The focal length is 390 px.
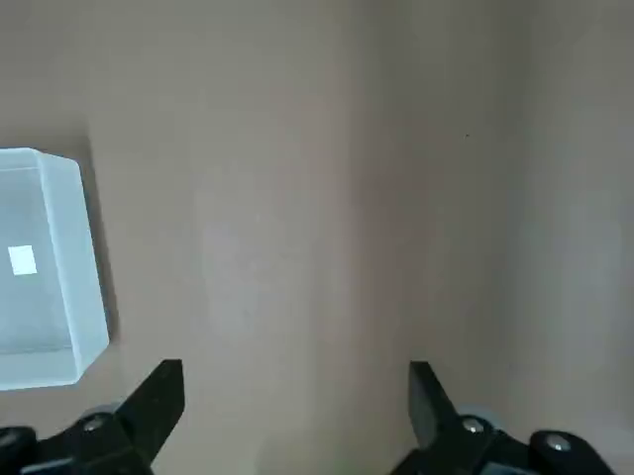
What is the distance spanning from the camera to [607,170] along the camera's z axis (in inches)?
23.77

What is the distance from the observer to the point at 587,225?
61.6 cm

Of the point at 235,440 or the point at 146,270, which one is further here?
the point at 235,440

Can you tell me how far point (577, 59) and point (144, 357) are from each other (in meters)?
0.83

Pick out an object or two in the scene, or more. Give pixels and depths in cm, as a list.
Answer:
- translucent plastic bin [88,297]: 56.9 cm

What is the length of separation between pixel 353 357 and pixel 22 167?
59.0 cm

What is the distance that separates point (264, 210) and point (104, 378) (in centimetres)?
39.0

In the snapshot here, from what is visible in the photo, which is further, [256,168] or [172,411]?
[256,168]

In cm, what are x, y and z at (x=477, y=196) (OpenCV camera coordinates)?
(25.2, -7.4, 60.6)

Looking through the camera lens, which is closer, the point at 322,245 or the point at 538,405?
the point at 322,245

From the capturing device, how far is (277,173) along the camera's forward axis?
59.3 centimetres

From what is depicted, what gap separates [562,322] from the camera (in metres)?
0.64

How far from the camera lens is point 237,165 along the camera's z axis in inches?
23.20

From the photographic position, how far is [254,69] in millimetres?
569

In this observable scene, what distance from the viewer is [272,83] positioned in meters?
0.57

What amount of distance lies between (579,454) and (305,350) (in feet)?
1.88

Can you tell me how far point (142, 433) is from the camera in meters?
0.11

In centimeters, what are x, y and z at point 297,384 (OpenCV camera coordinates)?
(-3.5, 23.9, 64.6)
